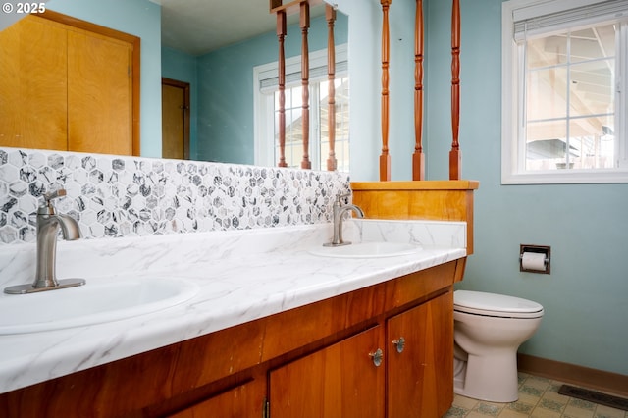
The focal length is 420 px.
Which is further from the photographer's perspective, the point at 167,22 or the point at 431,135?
the point at 431,135

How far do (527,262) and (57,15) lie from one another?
249 cm

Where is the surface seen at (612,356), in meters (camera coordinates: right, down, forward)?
(1.61, 0.79, 2.27)

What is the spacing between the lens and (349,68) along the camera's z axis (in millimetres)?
2168

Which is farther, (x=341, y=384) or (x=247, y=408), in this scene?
(x=341, y=384)

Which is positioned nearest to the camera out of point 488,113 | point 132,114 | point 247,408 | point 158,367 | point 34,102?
point 158,367

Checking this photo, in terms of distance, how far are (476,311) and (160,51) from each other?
71.3 inches

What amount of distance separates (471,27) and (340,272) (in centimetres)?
225

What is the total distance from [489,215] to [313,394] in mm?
1995

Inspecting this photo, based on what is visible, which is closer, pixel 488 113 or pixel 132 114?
pixel 132 114

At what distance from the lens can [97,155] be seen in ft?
3.72

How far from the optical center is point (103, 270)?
1102 mm

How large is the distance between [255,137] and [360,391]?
0.98 metres

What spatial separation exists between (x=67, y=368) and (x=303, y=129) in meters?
1.48

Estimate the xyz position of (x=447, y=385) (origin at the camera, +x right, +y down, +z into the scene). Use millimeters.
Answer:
(579, 762, 1824)

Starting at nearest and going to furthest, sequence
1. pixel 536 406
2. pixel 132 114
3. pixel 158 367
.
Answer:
1. pixel 158 367
2. pixel 132 114
3. pixel 536 406

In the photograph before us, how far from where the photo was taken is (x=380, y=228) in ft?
6.51

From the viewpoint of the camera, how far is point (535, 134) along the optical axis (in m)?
2.61

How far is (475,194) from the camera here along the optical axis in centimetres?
268

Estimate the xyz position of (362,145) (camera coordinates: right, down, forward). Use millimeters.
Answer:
(265, -345, 2299)

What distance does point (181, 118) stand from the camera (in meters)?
1.38

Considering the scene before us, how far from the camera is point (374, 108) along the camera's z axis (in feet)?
7.88

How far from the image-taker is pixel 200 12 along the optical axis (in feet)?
4.68
